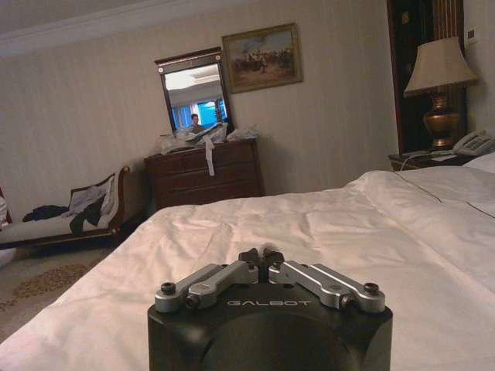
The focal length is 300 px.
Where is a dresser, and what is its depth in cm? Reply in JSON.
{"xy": [203, 180], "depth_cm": 315.6}
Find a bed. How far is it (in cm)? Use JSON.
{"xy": [309, 233], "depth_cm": 105.7}
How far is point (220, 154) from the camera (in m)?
3.09
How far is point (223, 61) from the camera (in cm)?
338.6
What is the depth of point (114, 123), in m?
3.61
